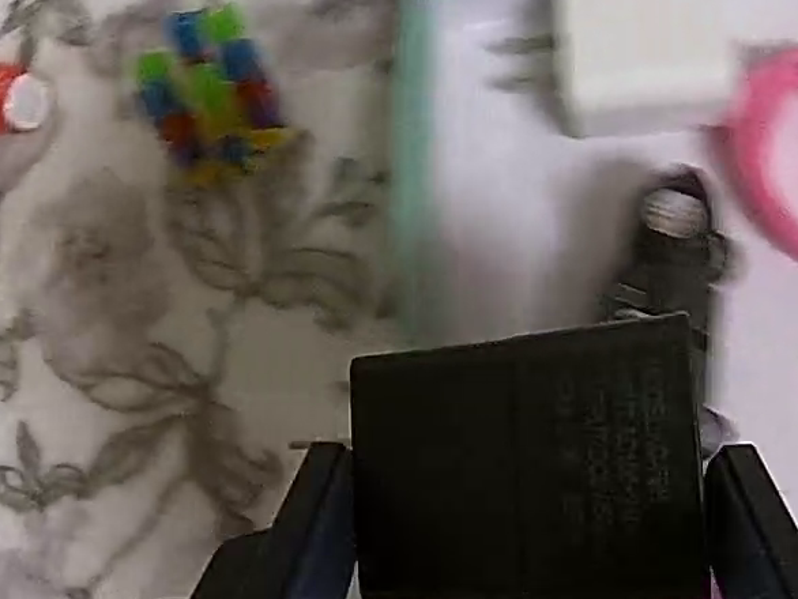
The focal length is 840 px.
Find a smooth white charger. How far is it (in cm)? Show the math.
Pixel: (646, 41)
Edge pixels: (556, 59), (734, 41)
Span in the image = sqrt((734 - 556)^2 + (59 - 41)^2) = 179 px
Physical span: about 4.4 cm
Distance from the camera = focal length * physical span / span in the image = 840 * 4.4 / 179 = 20.6 cm
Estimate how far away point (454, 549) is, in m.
0.109
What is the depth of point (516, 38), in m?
0.237
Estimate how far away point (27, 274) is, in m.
0.250
